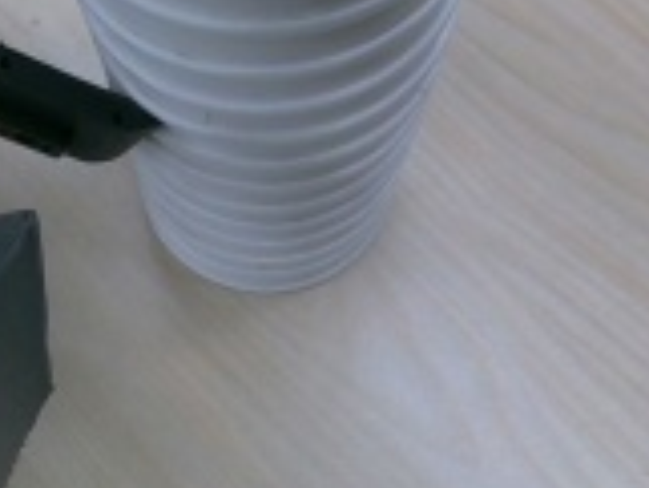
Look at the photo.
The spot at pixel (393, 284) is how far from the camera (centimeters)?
The depth is 30 centimeters.
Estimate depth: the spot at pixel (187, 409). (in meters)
Depth: 0.28 meters.
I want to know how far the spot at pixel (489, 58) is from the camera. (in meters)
It's 0.34 meters away.
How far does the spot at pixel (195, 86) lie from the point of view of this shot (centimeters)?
The spot at pixel (195, 86) sits about 18 centimeters away.
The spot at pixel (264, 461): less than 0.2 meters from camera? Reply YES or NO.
NO
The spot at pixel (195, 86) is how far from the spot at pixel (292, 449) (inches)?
~6 inches
